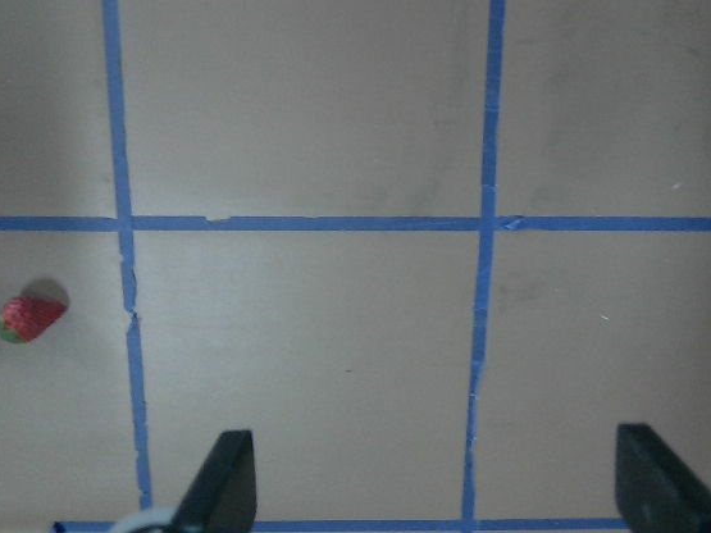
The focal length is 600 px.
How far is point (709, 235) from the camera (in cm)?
41.0
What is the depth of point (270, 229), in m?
0.401
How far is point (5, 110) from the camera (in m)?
0.380
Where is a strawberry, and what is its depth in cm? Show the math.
Pixel: (27, 315)
Edges: (31, 297), (31, 340)
Size in pixels = 340 - 297 = 43 px
True size ≈ 2.8 cm
Distance = focal length * true size / size in pixels = 600 * 2.8 / 43 = 39.1 cm
